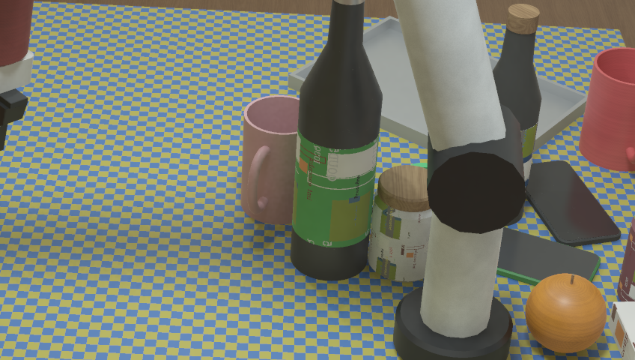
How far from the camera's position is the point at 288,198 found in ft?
4.905

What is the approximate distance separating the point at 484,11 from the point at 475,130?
7.427 ft

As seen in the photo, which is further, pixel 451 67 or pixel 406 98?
pixel 406 98

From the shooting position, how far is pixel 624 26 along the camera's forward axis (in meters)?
3.407

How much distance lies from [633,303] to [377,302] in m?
0.238

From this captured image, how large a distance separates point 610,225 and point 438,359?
311mm

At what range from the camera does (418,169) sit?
1.429 metres

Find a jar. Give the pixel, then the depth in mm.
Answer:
[400, 224], 1399 mm

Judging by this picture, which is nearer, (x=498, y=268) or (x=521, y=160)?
(x=521, y=160)

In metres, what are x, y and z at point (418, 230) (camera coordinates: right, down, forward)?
(0.094, 0.047, 1.403)

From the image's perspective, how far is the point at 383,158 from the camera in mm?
1624

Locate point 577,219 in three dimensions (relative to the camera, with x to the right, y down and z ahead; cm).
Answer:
(26.7, 4.0, 153.5)

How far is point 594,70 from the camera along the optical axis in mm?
1604

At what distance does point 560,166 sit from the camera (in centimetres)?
161.6

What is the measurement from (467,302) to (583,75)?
58.5 cm

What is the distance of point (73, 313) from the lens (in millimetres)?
1376

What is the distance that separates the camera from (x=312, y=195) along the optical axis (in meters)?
1.391
